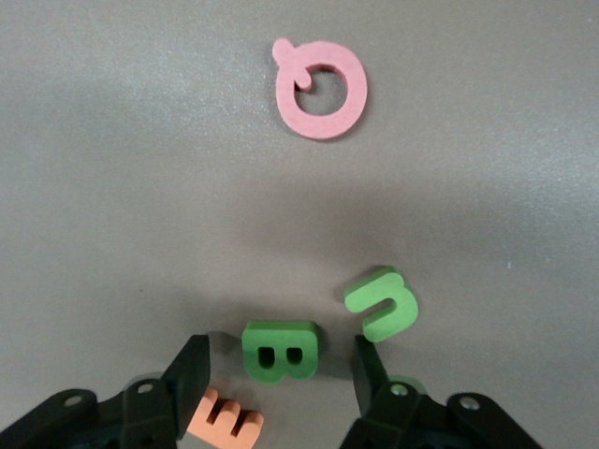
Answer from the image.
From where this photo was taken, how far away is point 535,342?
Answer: Its depth is about 5.6 inches.
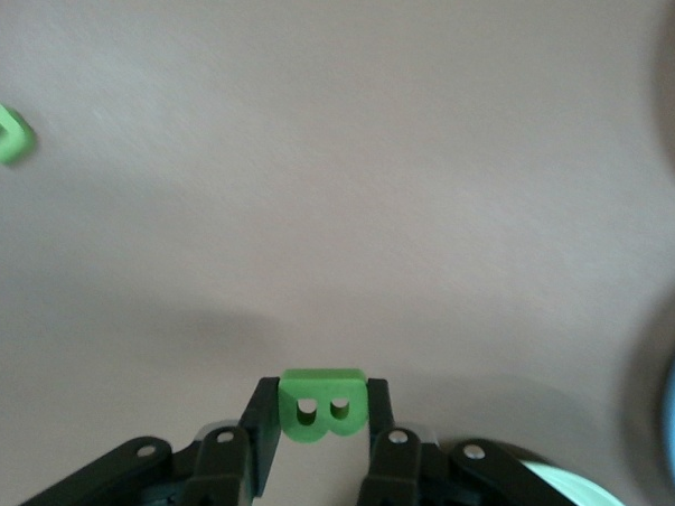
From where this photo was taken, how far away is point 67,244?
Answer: Its depth is about 9.4 inches.
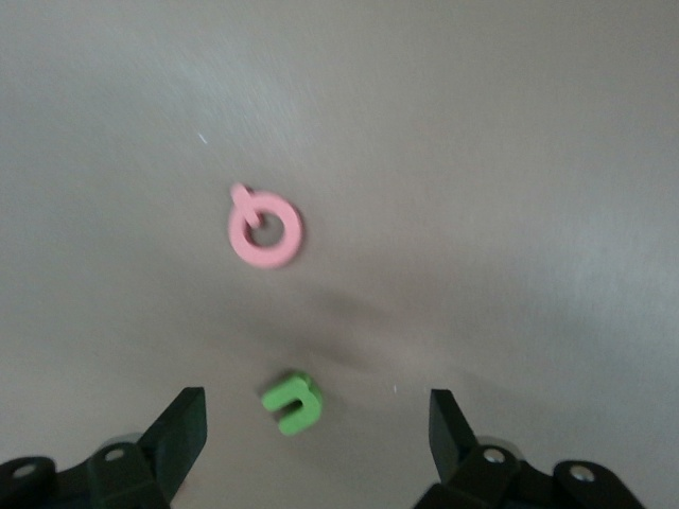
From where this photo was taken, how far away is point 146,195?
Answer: Its depth is about 7.6 inches.
